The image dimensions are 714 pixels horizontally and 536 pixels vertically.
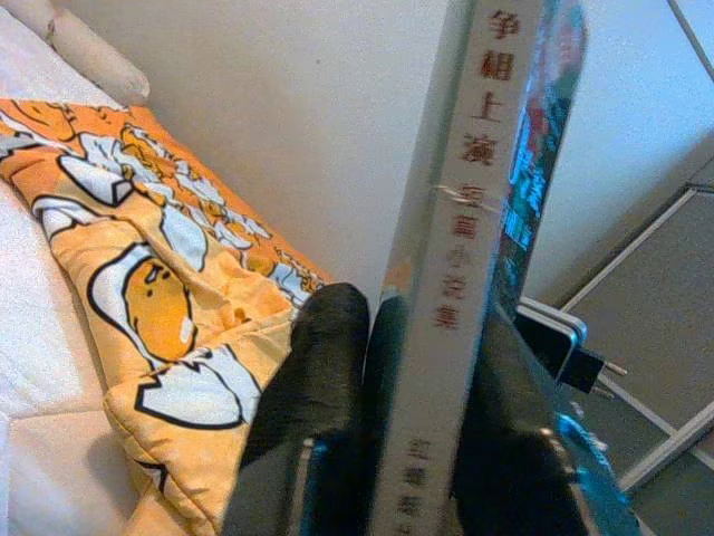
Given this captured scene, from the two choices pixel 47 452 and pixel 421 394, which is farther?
pixel 47 452

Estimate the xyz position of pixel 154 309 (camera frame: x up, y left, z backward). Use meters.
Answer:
(-0.049, 0.243, -0.533)

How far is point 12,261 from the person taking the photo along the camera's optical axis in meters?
0.468

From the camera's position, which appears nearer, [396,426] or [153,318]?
[396,426]

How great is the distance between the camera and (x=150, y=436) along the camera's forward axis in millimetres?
359

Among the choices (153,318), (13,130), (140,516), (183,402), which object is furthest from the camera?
(13,130)

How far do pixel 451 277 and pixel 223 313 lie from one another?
2.093 ft

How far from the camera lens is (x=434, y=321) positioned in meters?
0.061

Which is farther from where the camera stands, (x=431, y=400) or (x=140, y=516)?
(x=140, y=516)

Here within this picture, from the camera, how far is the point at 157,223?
60.7 cm

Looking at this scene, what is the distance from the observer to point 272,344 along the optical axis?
66.3 cm

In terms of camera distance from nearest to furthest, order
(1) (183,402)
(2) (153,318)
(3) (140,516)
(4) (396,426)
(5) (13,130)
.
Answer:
(4) (396,426) → (3) (140,516) → (1) (183,402) → (2) (153,318) → (5) (13,130)

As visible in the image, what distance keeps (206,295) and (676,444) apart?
127.7 centimetres

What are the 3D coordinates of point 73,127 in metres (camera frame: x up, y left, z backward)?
(0.269, 0.551, -0.863)

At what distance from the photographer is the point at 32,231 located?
1.743 feet

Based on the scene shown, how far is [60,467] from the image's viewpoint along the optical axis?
1.174 feet

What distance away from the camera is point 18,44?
3.388 feet

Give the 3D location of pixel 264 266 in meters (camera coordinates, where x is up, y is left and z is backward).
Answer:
(0.005, 0.222, -1.054)

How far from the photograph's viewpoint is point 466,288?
2.40 inches

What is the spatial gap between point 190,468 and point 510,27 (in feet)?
1.284

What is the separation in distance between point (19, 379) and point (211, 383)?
0.527ft

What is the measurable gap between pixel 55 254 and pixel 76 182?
11.3cm

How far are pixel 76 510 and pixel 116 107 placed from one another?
117.3 centimetres
